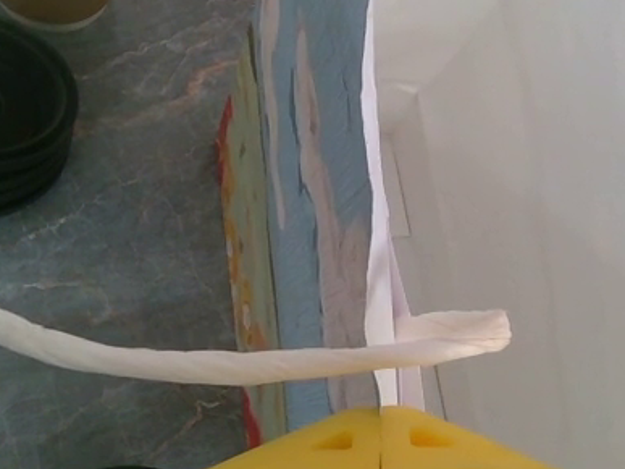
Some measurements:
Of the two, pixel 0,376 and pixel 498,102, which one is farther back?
Pixel 0,376
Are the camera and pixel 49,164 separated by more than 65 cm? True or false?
False
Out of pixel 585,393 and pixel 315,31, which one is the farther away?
Pixel 585,393
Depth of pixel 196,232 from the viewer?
35.7 cm
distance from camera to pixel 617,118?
19.4 cm
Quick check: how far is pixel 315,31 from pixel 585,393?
15.7 cm
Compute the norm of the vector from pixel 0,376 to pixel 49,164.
10.1 cm
